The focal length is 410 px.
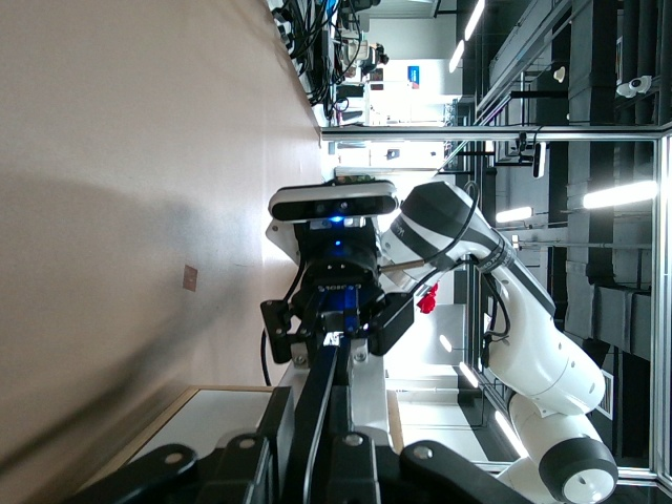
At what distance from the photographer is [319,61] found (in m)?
1.158

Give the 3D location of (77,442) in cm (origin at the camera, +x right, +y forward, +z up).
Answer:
(-16.5, 25.4, -11.7)

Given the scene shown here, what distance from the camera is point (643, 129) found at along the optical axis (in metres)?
1.403

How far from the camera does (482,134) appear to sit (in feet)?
4.606

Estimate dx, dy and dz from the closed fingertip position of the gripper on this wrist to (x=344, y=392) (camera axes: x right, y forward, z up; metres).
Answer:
(0.012, -0.010, 0.011)

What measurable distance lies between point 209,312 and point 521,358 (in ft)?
1.358

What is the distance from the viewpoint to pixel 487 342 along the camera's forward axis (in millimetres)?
604

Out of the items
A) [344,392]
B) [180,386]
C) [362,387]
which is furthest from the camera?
[180,386]

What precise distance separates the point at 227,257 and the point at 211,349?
4.65 inches

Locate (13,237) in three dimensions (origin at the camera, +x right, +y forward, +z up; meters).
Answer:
(-0.168, 0.208, 0.010)

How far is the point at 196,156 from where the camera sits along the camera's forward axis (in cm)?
42.8

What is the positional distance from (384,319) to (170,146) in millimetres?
251

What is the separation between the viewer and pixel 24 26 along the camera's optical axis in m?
0.215

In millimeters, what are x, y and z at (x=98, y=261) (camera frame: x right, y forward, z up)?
(-163, 272, -4)

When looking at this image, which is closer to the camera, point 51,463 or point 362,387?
point 51,463

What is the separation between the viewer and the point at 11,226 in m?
0.206

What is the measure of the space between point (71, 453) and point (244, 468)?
212 mm

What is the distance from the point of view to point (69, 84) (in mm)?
246

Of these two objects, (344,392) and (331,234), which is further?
(331,234)

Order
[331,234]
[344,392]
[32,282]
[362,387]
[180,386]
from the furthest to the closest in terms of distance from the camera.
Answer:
1. [180,386]
2. [331,234]
3. [362,387]
4. [32,282]
5. [344,392]

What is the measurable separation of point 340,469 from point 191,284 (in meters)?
0.352

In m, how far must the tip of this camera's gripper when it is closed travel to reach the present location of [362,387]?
0.164

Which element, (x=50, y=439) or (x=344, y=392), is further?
(x=50, y=439)

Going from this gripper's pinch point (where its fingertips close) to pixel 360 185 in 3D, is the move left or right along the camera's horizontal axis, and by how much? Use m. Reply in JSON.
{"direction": "right", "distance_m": 0.028}

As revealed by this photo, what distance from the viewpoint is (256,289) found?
0.662m

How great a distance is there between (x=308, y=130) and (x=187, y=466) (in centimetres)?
117.4

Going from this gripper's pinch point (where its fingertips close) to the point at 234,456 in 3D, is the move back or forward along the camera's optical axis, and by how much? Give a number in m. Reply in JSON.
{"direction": "back", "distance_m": 0.052}
